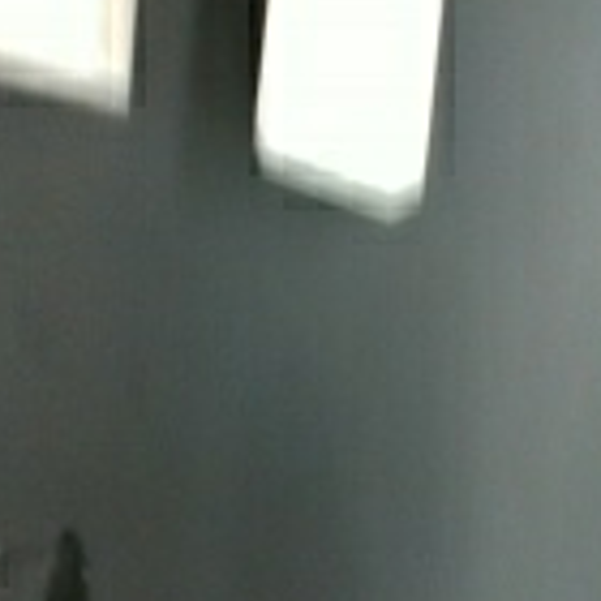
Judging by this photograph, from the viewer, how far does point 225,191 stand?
147 mm

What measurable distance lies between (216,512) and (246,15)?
61 millimetres

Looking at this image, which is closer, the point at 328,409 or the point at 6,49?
the point at 6,49

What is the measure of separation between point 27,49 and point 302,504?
0.246 feet

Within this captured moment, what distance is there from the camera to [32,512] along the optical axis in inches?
5.72

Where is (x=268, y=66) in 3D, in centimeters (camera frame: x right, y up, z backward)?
(-0.6, 2.3, -11.8)

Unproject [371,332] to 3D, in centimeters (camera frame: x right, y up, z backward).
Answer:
(1.6, -0.4, -14.9)

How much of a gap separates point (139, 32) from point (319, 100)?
48mm

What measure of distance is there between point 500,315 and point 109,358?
8.5 centimetres

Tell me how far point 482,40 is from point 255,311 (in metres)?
0.061

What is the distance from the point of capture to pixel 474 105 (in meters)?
0.149

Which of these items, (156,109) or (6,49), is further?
(156,109)

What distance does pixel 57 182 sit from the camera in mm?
145

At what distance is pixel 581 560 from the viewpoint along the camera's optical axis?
0.151 metres

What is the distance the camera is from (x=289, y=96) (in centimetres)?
11.8

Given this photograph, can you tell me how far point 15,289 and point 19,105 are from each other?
2.2 centimetres

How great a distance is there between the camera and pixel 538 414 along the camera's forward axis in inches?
5.94

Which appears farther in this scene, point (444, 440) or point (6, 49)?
point (444, 440)

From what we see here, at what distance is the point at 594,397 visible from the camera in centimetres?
15.1

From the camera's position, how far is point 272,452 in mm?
148

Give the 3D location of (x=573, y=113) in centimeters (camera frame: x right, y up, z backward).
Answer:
(6.1, 2.4, -15.0)
